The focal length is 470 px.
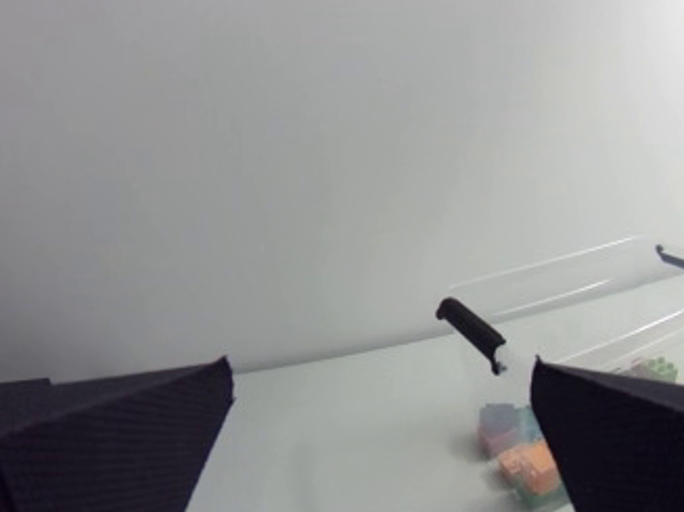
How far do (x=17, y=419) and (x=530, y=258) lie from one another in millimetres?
775

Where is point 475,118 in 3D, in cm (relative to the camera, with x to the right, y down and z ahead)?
(20.1, -21.0, 67.8)

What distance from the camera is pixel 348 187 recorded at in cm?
69.6

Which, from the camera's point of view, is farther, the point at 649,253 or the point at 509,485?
the point at 649,253

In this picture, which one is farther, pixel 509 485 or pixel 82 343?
pixel 82 343

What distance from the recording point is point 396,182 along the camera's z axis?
0.697 meters

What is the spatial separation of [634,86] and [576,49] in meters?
0.134

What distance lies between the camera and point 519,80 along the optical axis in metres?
0.664

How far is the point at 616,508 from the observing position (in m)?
0.062

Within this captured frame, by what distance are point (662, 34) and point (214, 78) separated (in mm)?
776

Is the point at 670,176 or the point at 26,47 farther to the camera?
the point at 670,176

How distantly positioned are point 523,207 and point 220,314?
514 mm

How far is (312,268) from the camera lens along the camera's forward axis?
724 mm

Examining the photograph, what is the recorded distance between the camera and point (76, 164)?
2.173 feet

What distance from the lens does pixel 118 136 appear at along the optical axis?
2.156 feet

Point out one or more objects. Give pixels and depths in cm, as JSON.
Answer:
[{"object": "container", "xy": [620, 287], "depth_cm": 48.4}]

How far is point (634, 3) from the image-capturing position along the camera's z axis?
0.631 metres

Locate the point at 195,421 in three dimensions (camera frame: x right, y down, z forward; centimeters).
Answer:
(-2.9, 3.2, 8.6)
